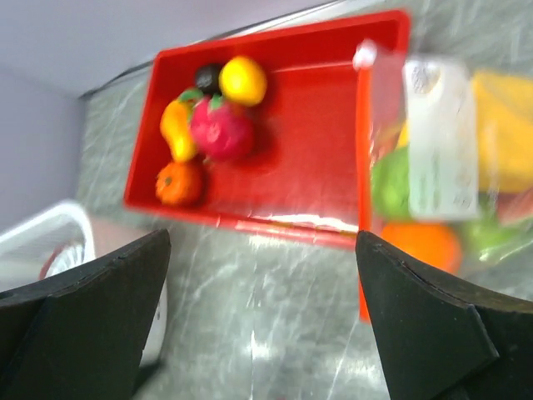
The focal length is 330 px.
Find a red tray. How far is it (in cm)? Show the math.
Pixel: (293, 189)
Edge pixels: (241, 229), (285, 29)
Apparent span = sqrt((285 - 241)**2 + (229 - 29)**2) = 205 px
True span ~ 28.7 cm
Distance from the camera = focal length * true span / apparent span = 330 * 28.7 / 205 = 46.2 cm
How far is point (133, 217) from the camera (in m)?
0.656
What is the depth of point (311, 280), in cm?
45.9
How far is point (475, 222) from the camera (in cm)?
28.2
